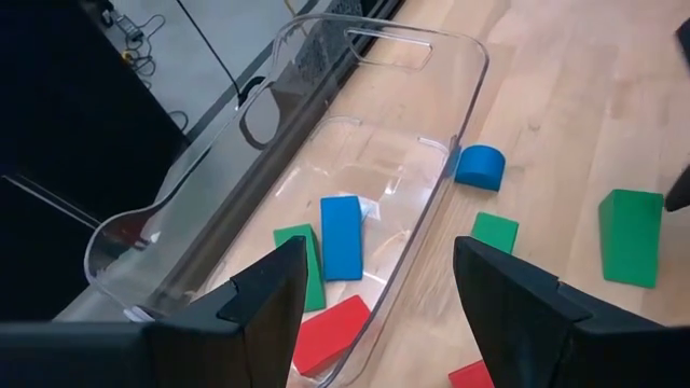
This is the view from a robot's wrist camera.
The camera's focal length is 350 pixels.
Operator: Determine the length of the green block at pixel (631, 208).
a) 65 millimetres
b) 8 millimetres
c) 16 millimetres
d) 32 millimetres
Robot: a
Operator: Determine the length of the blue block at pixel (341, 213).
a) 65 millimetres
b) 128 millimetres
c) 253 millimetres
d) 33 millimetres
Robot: a
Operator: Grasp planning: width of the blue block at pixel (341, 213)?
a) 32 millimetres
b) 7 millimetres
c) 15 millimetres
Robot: a
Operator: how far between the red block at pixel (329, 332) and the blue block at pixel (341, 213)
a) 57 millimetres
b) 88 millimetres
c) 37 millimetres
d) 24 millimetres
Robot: b
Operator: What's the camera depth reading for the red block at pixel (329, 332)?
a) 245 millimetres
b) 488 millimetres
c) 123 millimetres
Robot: a
